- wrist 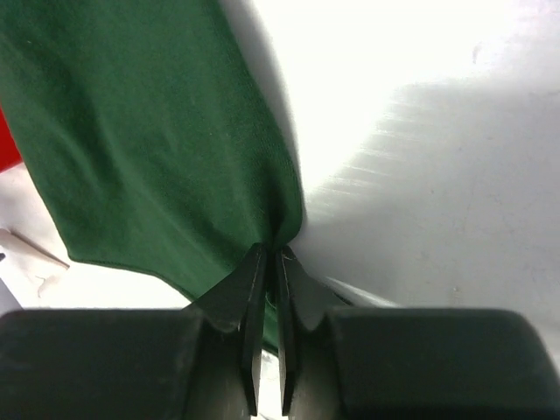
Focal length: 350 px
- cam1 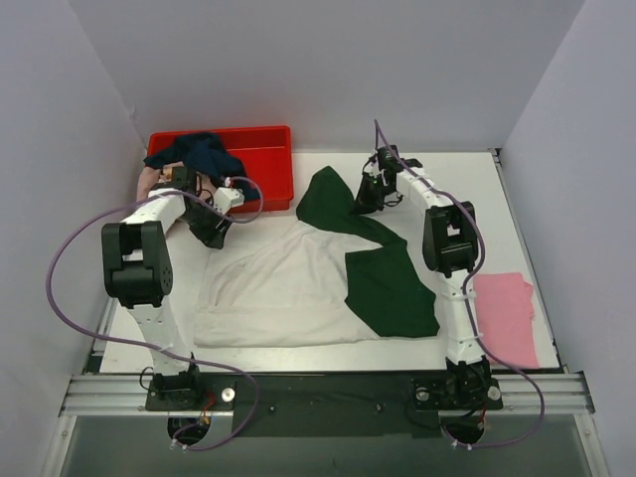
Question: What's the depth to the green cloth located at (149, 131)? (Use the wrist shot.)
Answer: 0.151 meters

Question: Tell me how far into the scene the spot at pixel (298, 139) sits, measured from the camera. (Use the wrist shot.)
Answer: 0.113 meters

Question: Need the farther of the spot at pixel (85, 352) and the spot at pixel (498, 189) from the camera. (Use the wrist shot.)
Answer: the spot at pixel (498, 189)

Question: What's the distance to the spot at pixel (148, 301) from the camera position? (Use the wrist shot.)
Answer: 0.262 meters

